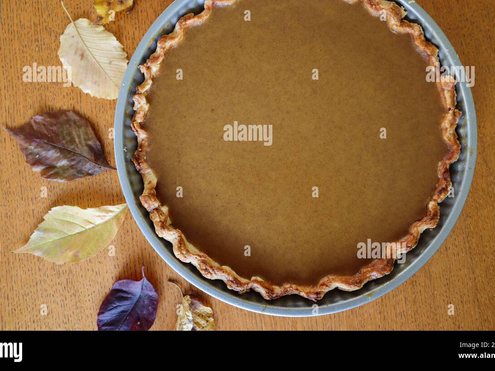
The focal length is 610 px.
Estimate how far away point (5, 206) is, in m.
0.481
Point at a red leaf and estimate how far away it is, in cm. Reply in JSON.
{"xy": [60, 146], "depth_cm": 47.4}
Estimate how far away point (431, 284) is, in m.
0.472
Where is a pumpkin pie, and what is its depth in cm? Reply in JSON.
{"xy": [294, 136], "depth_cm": 43.4}
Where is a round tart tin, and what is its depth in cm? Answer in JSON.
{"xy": [335, 294], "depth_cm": 43.6}
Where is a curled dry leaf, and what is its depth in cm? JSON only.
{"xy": [75, 232], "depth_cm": 47.0}
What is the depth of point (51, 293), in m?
0.478
